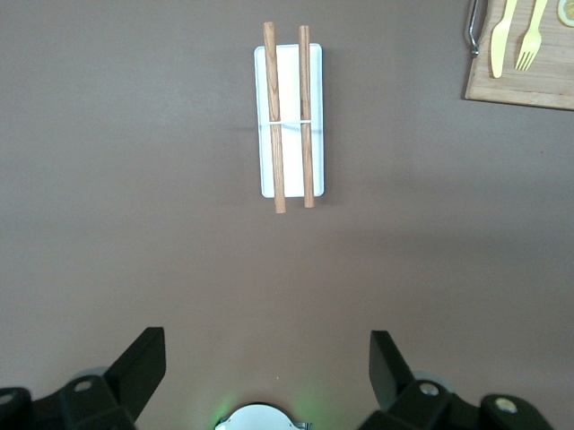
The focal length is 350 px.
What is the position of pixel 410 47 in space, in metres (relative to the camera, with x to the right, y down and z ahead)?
(0.188, -0.268, 0.540)

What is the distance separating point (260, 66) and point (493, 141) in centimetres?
39.9

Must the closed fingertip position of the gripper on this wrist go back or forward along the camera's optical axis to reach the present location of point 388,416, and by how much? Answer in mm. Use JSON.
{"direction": "back", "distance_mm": 76}

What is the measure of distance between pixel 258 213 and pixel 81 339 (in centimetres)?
45.0

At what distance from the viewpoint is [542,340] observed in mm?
651

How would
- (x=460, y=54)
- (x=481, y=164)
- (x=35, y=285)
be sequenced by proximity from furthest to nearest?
(x=35, y=285) > (x=481, y=164) > (x=460, y=54)

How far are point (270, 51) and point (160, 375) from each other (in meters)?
0.394

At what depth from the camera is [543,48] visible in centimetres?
51.8

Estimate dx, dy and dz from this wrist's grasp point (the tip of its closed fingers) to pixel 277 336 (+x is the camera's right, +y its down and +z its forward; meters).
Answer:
(-0.013, 0.165, 0.507)

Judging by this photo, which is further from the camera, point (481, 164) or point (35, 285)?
point (35, 285)

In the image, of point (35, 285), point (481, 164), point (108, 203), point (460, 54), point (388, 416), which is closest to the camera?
point (388, 416)

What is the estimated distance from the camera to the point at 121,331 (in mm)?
683

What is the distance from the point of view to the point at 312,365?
2.242 ft

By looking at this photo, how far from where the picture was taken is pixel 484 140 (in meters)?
0.568

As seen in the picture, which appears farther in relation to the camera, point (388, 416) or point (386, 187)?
point (386, 187)

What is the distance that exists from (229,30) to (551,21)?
0.481 metres

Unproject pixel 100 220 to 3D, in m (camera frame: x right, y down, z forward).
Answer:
(-0.346, 0.004, 0.629)

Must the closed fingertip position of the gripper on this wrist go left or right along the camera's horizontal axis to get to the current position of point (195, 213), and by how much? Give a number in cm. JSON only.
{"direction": "left", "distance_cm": 15.8}

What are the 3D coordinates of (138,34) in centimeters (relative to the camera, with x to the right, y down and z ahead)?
(-24.2, -29.5, 55.2)

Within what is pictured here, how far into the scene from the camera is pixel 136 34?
552 mm

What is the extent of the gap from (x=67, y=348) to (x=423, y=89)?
827 mm

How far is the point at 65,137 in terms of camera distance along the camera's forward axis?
59.6cm

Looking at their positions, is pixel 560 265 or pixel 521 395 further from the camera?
pixel 521 395

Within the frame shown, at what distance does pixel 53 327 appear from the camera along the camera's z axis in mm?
688

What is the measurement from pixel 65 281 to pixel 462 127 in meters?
0.768

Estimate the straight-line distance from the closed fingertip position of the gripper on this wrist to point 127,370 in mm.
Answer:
66

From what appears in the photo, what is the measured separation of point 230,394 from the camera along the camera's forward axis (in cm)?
70.8
